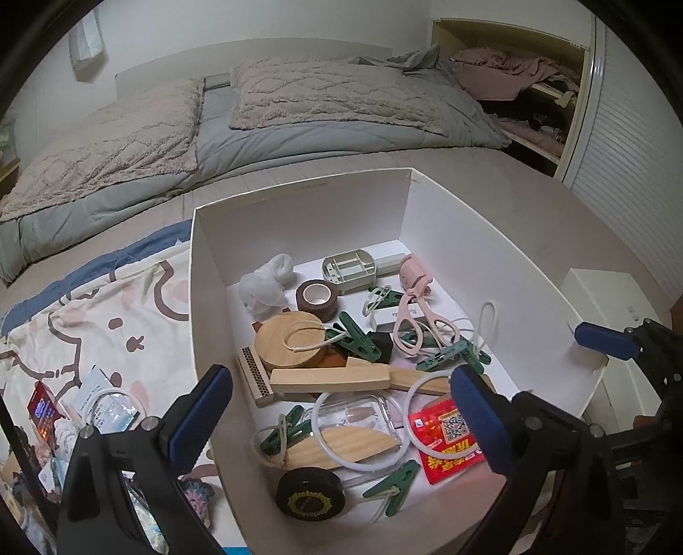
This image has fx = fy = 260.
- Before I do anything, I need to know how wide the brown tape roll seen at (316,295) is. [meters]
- Approximately 0.05 m.
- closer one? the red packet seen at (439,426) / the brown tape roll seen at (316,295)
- The red packet.
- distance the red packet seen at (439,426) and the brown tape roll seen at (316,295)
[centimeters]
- Approximately 17 cm.
